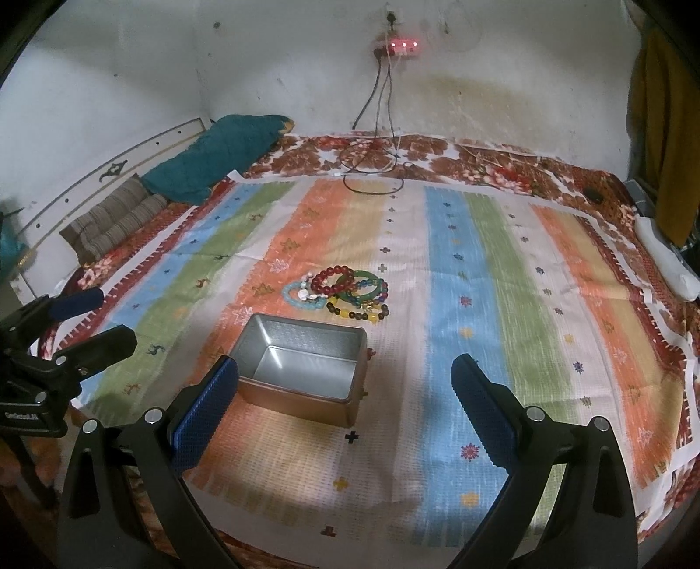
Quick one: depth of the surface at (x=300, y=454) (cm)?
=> The surface at (x=300, y=454) sits about 24.1cm away.
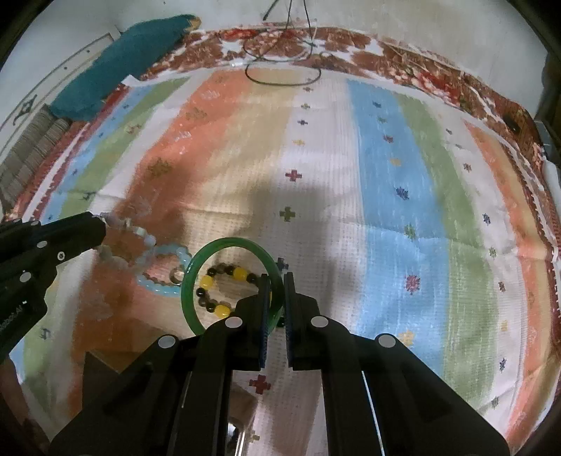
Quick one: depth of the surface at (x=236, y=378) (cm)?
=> The surface at (x=236, y=378) sits about 15.6cm away.
